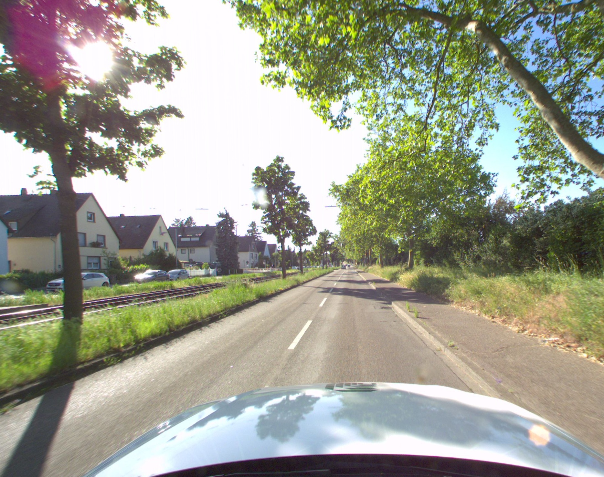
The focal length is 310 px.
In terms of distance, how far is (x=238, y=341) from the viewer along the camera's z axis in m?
6.48

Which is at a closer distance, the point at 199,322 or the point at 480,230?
the point at 199,322

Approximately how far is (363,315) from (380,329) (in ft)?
6.48

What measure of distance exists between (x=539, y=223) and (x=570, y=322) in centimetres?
1509

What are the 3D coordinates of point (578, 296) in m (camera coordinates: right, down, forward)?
(4.32, 0.88, 4.26)

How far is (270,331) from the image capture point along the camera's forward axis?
289 inches

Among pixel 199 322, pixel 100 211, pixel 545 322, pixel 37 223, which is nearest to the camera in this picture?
pixel 545 322

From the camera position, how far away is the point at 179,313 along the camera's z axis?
8508mm

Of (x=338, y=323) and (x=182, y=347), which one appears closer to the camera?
(x=182, y=347)

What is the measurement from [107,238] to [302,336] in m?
44.4

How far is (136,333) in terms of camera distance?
21.5ft

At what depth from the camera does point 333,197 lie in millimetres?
23844

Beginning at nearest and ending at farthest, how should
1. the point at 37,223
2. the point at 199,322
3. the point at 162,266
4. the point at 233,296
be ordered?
the point at 199,322
the point at 233,296
the point at 37,223
the point at 162,266

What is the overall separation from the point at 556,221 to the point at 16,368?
19.4 meters

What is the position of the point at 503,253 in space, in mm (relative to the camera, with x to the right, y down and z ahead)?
(13225, 881, 18752)

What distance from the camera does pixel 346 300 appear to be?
13047 mm

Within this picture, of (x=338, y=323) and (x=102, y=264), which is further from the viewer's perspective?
(x=102, y=264)

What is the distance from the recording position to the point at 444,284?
1203 cm

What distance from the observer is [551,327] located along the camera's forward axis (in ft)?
15.7

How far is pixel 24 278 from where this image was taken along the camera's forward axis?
87.1ft

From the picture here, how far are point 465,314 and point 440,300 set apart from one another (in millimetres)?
2990

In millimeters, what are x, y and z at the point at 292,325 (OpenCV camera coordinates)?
(-194, 2204, 7986)

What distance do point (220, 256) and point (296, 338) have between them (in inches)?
2635
